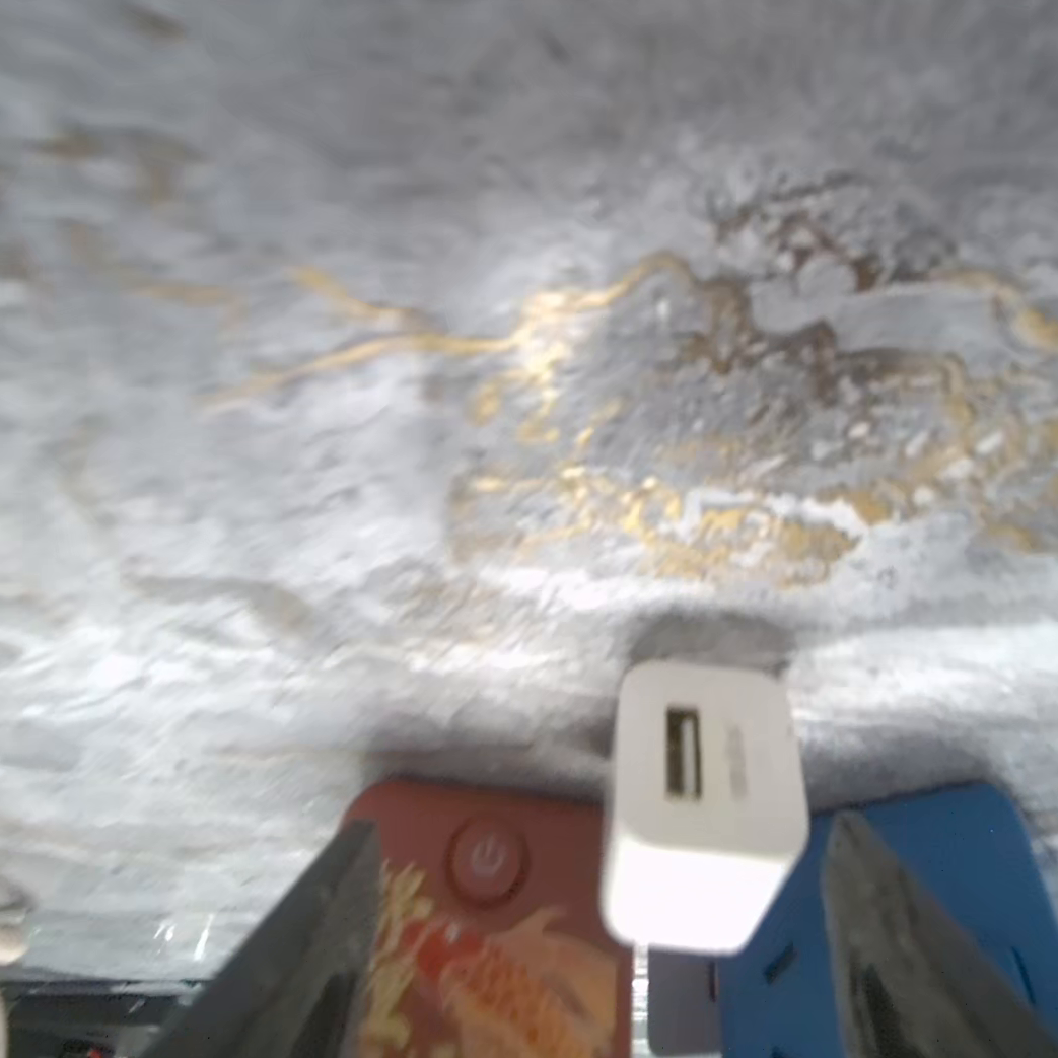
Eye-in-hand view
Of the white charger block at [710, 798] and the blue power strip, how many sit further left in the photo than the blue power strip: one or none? one
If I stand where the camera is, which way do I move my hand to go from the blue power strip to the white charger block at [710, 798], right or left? left
